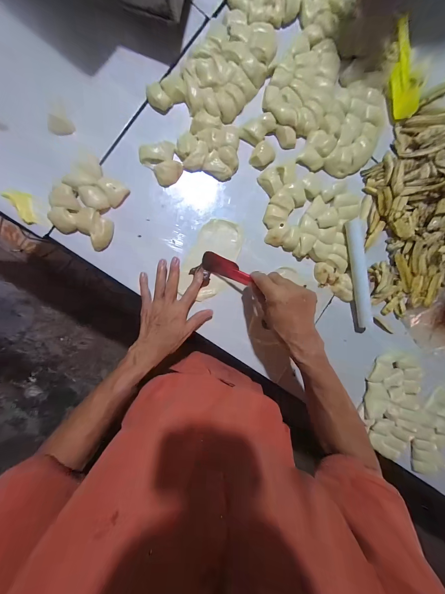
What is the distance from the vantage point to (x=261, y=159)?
404mm

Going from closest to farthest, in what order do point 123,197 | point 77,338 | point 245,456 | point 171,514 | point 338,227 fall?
point 171,514
point 245,456
point 123,197
point 338,227
point 77,338

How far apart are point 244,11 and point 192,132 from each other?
9.77 inches

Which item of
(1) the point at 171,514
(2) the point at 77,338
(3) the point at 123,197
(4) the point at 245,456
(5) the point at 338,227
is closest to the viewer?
(1) the point at 171,514

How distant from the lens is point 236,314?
49.1 centimetres

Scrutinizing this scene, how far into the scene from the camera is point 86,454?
297 mm

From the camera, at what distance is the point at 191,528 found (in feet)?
0.612

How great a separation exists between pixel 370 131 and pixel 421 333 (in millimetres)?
439

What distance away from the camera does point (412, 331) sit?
1.586 ft

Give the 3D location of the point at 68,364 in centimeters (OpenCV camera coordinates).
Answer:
(-46.0, 19.9, 65.4)

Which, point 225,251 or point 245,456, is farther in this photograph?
point 225,251

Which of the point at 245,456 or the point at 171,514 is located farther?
the point at 245,456

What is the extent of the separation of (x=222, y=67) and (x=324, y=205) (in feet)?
1.001

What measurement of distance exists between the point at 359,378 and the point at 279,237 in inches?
13.63

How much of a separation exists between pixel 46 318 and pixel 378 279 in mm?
1036

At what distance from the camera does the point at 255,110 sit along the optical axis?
42.1 cm

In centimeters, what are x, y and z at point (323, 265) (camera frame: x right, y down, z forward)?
(19.9, -6.2, 43.5)

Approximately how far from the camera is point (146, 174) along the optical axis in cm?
39.5

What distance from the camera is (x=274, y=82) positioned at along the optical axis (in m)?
0.410

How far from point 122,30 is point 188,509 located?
0.658 meters

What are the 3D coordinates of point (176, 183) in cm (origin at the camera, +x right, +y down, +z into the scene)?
(-8.4, -20.8, 40.4)

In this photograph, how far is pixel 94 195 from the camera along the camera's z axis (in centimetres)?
37.0

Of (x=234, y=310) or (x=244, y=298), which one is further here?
(x=234, y=310)
